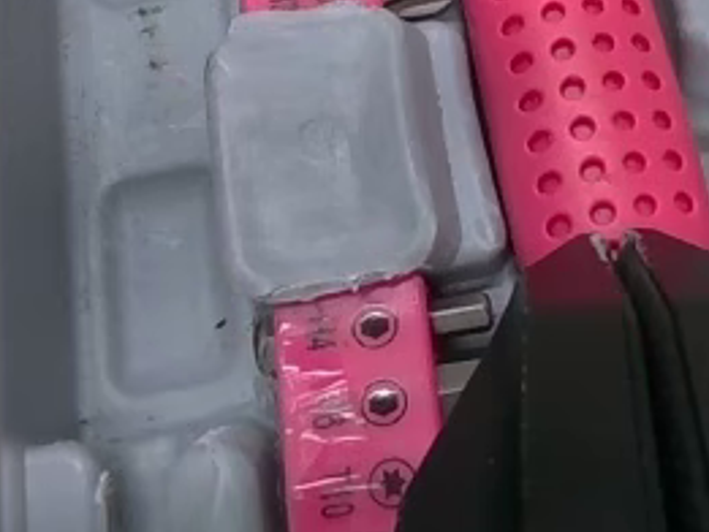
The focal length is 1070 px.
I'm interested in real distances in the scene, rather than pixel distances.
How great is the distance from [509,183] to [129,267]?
0.045 metres

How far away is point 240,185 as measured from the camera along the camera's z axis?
0.116 m

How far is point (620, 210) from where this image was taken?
106 mm

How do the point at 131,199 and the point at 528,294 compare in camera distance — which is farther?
the point at 131,199

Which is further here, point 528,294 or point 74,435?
point 74,435

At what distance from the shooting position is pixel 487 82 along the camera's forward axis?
0.117 metres

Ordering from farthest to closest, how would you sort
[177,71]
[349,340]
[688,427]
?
[177,71]
[349,340]
[688,427]

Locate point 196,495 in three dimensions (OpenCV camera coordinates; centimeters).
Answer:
(-1.5, 2.3, 11.4)

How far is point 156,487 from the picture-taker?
11.7 centimetres

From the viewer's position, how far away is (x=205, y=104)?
0.132 m

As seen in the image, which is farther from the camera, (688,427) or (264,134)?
(264,134)

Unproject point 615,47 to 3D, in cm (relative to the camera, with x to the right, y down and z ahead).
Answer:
(2.8, -2.4, 11.2)

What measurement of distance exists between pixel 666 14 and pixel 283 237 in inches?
2.04

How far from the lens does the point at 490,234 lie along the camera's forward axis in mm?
114

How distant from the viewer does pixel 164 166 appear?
130 millimetres

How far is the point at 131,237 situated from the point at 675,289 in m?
0.068

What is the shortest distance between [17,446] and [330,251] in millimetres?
38

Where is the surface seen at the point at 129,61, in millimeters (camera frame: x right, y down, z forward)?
(-27, -25, 135)

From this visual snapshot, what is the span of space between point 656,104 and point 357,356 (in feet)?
0.135

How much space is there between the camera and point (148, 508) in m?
0.117

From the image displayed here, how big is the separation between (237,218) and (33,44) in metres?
0.040

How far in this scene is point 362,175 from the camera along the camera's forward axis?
0.114 meters

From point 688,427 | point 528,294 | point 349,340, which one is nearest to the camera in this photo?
point 688,427
